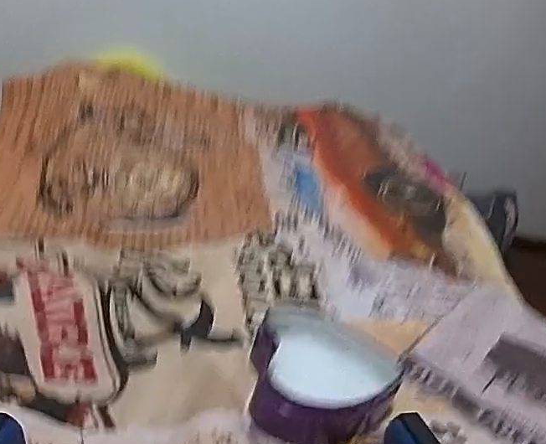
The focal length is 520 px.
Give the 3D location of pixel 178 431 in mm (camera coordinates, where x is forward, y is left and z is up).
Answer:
(272, 52, -119)

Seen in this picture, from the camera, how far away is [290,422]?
272mm

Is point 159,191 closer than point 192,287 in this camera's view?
No

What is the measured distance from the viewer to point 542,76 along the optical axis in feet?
5.66

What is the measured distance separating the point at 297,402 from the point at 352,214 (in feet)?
1.72

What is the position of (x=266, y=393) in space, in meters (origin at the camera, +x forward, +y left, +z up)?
(0.276, 0.002, -0.095)

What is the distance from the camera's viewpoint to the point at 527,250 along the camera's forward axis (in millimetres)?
2113

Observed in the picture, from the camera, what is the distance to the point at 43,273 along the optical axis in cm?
37.3

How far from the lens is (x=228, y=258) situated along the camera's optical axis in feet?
1.49

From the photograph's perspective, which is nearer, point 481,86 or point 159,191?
point 159,191

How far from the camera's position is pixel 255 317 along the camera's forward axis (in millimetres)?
385

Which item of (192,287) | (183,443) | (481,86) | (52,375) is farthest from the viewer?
(481,86)

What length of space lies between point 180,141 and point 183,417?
52.7 cm

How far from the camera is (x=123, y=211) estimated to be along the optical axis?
0.62m

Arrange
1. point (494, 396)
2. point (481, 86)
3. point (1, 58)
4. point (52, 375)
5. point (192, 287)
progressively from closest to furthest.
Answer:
point (52, 375) < point (494, 396) < point (192, 287) < point (1, 58) < point (481, 86)

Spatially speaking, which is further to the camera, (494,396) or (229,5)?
(229,5)

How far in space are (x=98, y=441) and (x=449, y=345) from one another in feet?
0.95

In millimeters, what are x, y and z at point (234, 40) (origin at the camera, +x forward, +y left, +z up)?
(1512, 107, 559)

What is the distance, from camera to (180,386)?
30.4 centimetres

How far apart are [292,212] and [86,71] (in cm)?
41.3

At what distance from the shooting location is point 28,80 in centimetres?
72.1

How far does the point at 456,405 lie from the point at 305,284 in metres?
0.16

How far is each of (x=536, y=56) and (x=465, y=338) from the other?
1.68m
